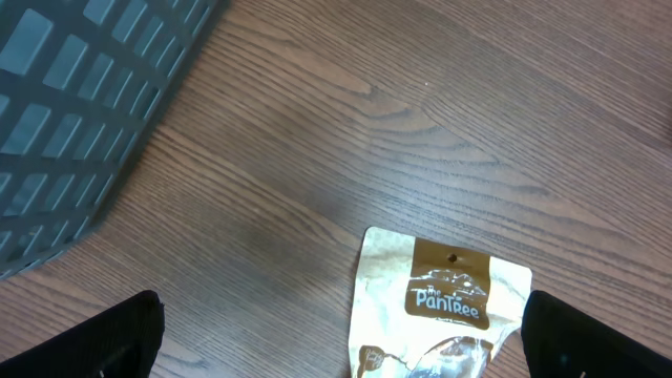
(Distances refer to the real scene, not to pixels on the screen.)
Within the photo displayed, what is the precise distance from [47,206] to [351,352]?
24.4 centimetres

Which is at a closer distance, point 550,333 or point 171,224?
point 550,333

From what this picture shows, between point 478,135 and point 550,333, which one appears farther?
point 478,135

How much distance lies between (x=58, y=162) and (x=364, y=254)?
22.3cm

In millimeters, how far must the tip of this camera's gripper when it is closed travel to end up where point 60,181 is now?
195

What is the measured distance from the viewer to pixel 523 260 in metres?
0.31

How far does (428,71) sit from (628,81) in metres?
0.19

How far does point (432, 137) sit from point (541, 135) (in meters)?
0.10

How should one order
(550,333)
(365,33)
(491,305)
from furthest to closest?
(365,33) → (491,305) → (550,333)

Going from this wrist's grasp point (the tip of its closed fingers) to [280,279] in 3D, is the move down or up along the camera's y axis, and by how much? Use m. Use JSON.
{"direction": "down", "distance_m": 0.046}

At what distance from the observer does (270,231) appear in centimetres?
30.1

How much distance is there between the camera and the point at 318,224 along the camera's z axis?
30.2 cm

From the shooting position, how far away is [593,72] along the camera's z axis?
0.31m

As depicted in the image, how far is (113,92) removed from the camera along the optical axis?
0.20m

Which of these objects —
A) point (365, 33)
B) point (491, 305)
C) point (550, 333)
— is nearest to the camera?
point (550, 333)

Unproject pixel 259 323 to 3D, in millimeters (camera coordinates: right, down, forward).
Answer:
(-68, 119, 301)

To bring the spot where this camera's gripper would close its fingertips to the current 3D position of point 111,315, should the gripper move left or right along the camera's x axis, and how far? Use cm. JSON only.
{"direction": "left", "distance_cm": 5.0}

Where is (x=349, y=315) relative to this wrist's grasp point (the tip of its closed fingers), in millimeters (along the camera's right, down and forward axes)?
(12, 78, 207)

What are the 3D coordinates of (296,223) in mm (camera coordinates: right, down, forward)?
(-35, 30, 302)

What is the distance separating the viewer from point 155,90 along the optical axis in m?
0.25

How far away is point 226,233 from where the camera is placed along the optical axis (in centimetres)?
30.1

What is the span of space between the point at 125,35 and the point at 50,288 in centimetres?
24.6

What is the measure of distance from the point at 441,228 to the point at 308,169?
130 millimetres

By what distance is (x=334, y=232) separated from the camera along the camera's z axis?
30.3cm

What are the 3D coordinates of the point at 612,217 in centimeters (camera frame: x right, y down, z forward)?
(25.3, 2.6, 30.9)

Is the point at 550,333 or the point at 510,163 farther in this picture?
the point at 510,163

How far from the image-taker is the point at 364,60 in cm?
30.5
